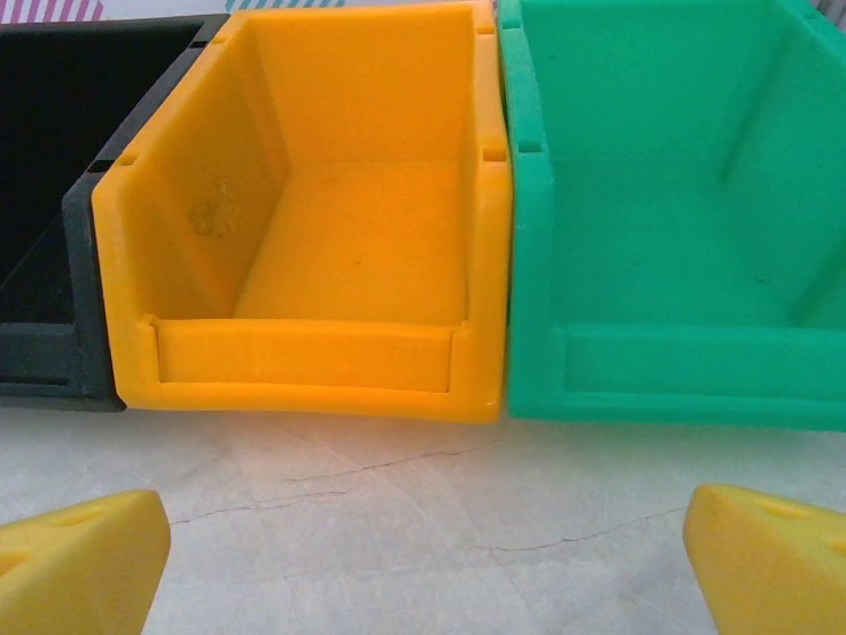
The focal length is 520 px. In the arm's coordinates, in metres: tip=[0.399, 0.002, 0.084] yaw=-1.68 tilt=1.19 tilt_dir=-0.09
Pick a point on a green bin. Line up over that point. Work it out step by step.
Green bin: pixel (661, 371)
Going straight down, the gripper lands at: (439, 612)
Gap right in the picture ≈ 0.064 m
Gap up in the picture ≈ 0.049 m
Picture right, in the arm's axes = (cos(yaw), sin(yaw)) = (cos(-1.68), sin(-1.68)) = (-0.109, -0.994)
Picture up, in the arm's axes = (-sin(yaw), cos(yaw)) = (0.994, -0.109)
Move = gap right · picture right + gap up · picture up = 0.064 · (-0.109, -0.994) + 0.049 · (0.994, -0.109) = (0.042, -0.069) m
Goal = tip + move = (0.399, 0.002) + (0.042, -0.069) = (0.441, -0.067) m
Distance to move = √(0.042² + (-0.069)²) = 0.081 m
Already lined up (within 0.02 m)? 0.081 ≥ 0.02, so no
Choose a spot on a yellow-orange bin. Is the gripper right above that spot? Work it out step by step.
Yellow-orange bin: pixel (317, 359)
Going straight down, the gripper lands at: (439, 612)
Gap right in the picture ≈ -0.032 m
Gap up in the picture ≈ 0.057 m
Picture right, in the arm's axes = (cos(yaw), sin(yaw)) = (cos(-1.68), sin(-1.68)) = (-0.109, -0.994)
Picture up, in the arm's axes = (-sin(yaw), cos(yaw)) = (0.994, -0.109)
Move = gap right · picture right + gap up · picture up = -0.032 · (-0.109, -0.994) + 0.057 · (0.994, -0.109) = (0.060, 0.026) m
Goal = tip + move = (0.399, 0.002) + (0.060, 0.026) = (0.459, 0.028) m
Distance to move = √(0.060² + 0.026²) = 0.065 m
Lined up (within 0.02 m)? 0.065 ≥ 0.02, so no
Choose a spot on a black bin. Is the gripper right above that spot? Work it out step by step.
Black bin: pixel (46, 199)
Going straight down, the gripper lands at: (439, 612)
Gap right in the picture ≈ -0.199 m
Gap up in the picture ≈ 0.192 m
Picture right, in the arm's axes = (cos(yaw), sin(yaw)) = (cos(-1.68), sin(-1.68)) = (-0.109, -0.994)
Picture up, in the arm's axes = (-sin(yaw), cos(yaw)) = (0.994, -0.109)
Move = gap right · picture right + gap up · picture up = -0.199 · (-0.109, -0.994) + 0.192 · (0.994, -0.109) = (0.213, 0.177) m
Goal = tip + move = (0.399, 0.002) + (0.213, 0.177) = (0.612, 0.179) m
Distance to move = √(0.213² + 0.177²) = 0.277 m
Lined up (within 0.02 m)? 0.277 ≥ 0.02, so no
